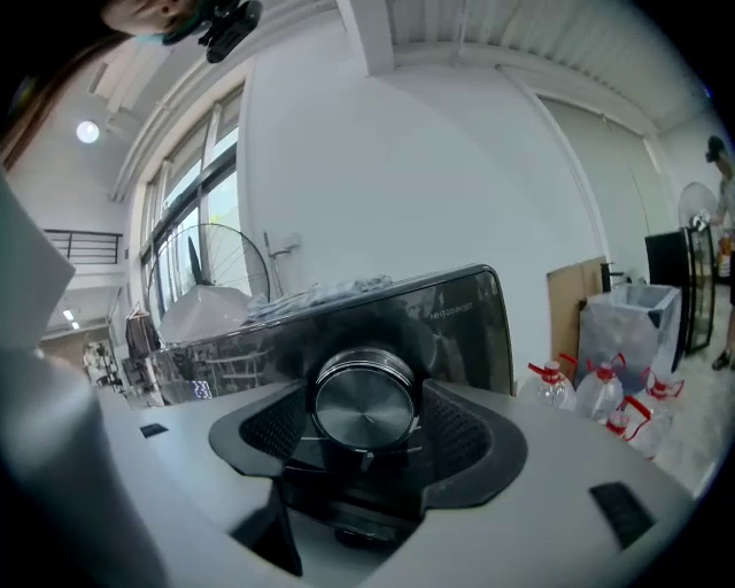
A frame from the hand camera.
The round brushed-metal dial is how far from the camera, in mm? -> 99 mm
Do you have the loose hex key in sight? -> no
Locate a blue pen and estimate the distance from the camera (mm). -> no blue pen in view
